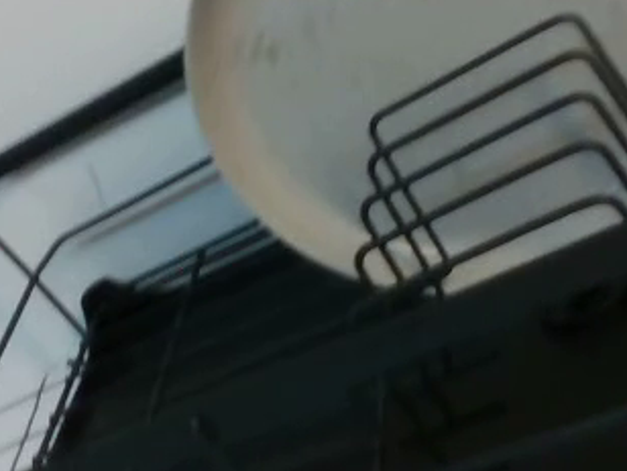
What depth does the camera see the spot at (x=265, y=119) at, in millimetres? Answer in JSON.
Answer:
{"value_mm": 506}
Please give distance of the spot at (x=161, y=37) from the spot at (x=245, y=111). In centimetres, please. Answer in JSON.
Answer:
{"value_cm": 13.8}
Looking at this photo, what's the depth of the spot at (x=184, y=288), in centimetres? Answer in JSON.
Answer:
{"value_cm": 68.9}
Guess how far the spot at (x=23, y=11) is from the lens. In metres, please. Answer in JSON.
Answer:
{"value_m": 0.619}
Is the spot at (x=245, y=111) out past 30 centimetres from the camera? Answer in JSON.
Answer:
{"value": true}
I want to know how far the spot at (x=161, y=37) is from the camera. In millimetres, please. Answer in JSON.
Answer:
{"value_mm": 623}
